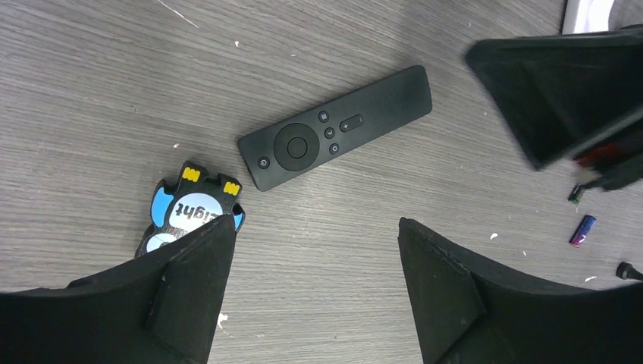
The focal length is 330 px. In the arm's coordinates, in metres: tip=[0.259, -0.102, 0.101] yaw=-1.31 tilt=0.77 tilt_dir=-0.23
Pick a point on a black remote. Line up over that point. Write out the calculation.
Black remote: at (296, 144)
Where the gripper would land: (268, 188)
Gap right in the picture ≈ 0.019 m
Gap up in the picture ≈ 0.029 m
Picture right, in the arm's axes = (cos(yaw), sin(yaw)) = (cos(-1.31), sin(-1.31)) = (0.258, -0.966)
Picture up, in the arm's axes = (-sin(yaw), cos(yaw)) = (0.966, 0.258)
Move = gap right × picture right + gap up × picture up = 0.019 × (0.258, -0.966) + 0.029 × (0.966, 0.258) = (0.033, -0.011) m
New position = tip + move = (0.259, -0.102) + (0.033, -0.011) = (0.292, -0.113) m
Distance to move = √(0.033² + (-0.011)²) = 0.035 m
Lined up before the move (within 0.02 m)? 0.035 ≥ 0.02, so no
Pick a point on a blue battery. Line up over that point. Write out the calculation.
Blue battery: at (588, 221)
Where the gripper would land: (268, 188)
Gap right in the picture ≈ 0.405 m
Gap up in the picture ≈ -0.081 m
Picture right, in the arm's axes = (cos(yaw), sin(yaw)) = (cos(-1.31), sin(-1.31)) = (0.258, -0.966)
Picture up, in the arm's axes = (-sin(yaw), cos(yaw)) = (0.966, 0.258)
Move = gap right × picture right + gap up × picture up = 0.405 × (0.258, -0.966) + (-0.081) × (0.966, 0.258) = (0.026, -0.412) m
New position = tip + move = (0.259, -0.102) + (0.026, -0.412) = (0.285, -0.514) m
Distance to move = √(0.026² + (-0.412)²) = 0.413 m
Lined up before the move (within 0.02 m)? 0.413 ≥ 0.02, so no
